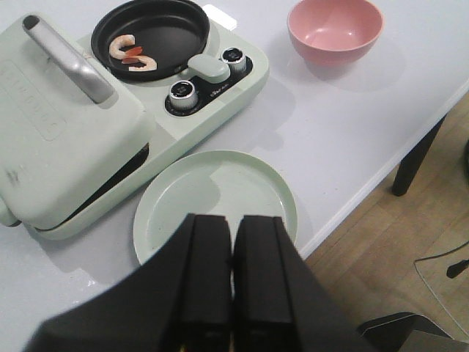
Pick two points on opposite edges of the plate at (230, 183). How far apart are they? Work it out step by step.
Actual size ≈ 17.8 cm
Edge pixels: (136, 212), (289, 191)
Size in pixels = sqrt((289 - 136)^2 + (212 - 191)^2) = 154 px
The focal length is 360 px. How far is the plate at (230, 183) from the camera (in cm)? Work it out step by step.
Depth = focal length * actual size / size in pixels = 360 * 17.8 / 154 = 41.6 cm
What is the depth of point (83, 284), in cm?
39.4
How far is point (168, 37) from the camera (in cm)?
52.8
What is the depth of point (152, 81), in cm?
47.2
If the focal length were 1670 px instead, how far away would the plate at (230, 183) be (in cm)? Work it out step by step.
Depth = focal length * actual size / size in pixels = 1670 * 17.8 / 154 = 193.0 cm
